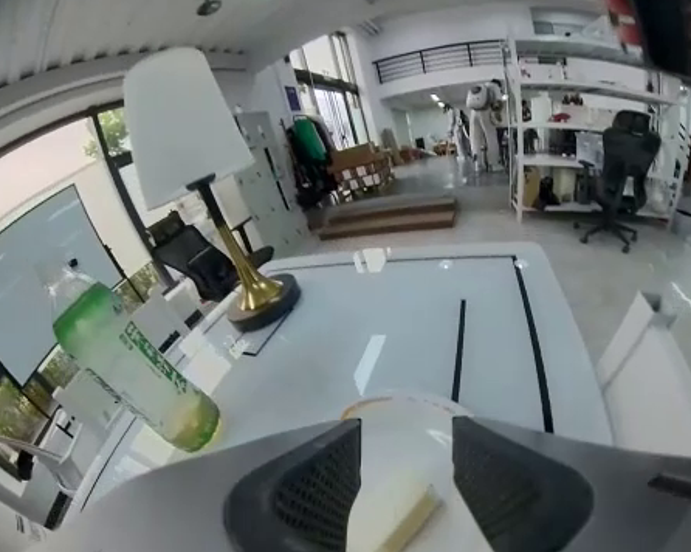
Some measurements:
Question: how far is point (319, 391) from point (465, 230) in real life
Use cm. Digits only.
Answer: 247

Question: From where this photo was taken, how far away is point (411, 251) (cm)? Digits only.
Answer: 41

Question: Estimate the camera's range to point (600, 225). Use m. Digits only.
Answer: 1.33

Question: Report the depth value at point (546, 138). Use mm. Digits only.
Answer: 2323

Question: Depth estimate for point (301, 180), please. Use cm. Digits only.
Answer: 342

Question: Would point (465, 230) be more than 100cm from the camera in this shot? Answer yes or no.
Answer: Yes

